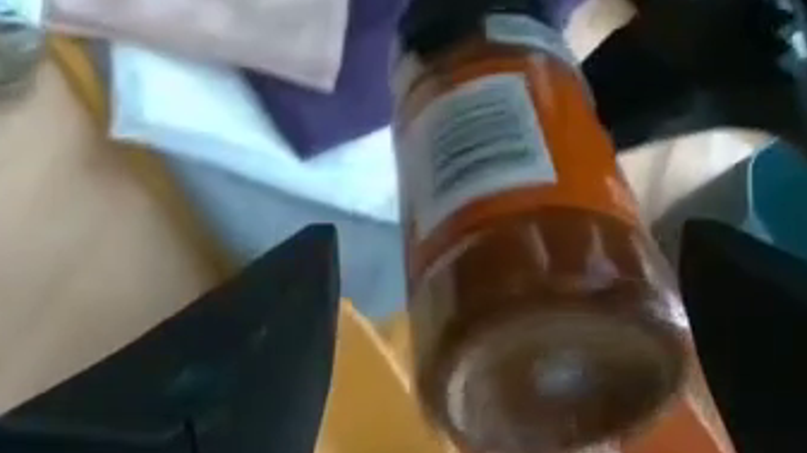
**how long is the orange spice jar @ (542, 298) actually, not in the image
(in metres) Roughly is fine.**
0.08

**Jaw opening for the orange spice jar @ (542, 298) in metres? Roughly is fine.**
0.04

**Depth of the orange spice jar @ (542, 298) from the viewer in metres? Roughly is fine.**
0.11

